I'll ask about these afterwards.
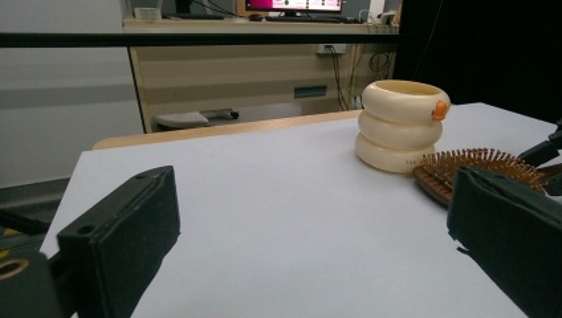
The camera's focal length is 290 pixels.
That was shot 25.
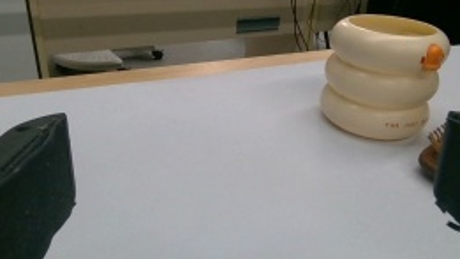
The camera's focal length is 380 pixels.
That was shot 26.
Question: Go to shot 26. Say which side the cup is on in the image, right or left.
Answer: right

